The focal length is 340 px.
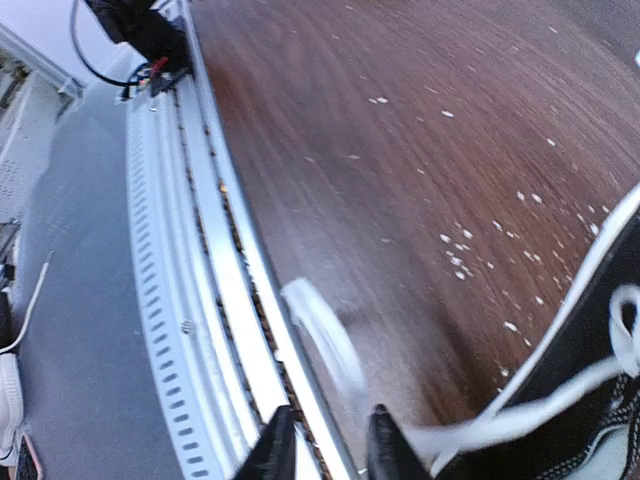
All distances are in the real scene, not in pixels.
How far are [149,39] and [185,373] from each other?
16.13 inches

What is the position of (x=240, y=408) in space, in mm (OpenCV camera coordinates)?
(-56, 113, 201)

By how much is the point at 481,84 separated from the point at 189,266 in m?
0.26

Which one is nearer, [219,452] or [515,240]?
[515,240]

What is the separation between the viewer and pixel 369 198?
21.4 cm

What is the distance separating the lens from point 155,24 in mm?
350

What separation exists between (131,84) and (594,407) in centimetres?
60.9

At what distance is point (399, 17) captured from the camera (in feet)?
0.84

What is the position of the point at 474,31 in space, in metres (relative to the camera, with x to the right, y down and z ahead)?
(0.121, -0.167, 0.222)

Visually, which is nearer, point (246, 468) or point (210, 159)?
point (246, 468)

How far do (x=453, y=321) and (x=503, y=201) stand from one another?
0.246 feet

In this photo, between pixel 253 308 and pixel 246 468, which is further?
pixel 253 308

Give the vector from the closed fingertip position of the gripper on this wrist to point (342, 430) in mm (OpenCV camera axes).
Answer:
(8, 57, 82)

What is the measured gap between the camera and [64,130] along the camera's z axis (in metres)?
0.54

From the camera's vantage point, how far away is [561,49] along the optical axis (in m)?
0.19

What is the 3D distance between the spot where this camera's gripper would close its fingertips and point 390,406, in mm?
92

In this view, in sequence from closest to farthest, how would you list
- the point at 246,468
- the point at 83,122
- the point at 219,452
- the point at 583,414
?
1. the point at 246,468
2. the point at 583,414
3. the point at 219,452
4. the point at 83,122

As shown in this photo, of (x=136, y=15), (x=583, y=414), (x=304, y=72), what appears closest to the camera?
(x=583, y=414)

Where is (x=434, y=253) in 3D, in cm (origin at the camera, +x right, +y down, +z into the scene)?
(6.2, 0.9, 18.7)

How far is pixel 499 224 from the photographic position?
6.92 inches

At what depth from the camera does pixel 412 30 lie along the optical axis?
246mm

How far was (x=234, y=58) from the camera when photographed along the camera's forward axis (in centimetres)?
33.5

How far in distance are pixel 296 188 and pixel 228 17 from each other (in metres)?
0.32

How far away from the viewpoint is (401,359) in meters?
0.17

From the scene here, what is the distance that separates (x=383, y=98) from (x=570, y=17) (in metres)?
0.19

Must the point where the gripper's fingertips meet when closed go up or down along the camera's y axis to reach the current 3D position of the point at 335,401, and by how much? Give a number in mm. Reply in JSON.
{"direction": "down", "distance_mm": 41}

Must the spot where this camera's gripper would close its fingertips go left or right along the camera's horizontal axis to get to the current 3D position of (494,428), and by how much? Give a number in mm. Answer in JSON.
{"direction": "right", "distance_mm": 74}
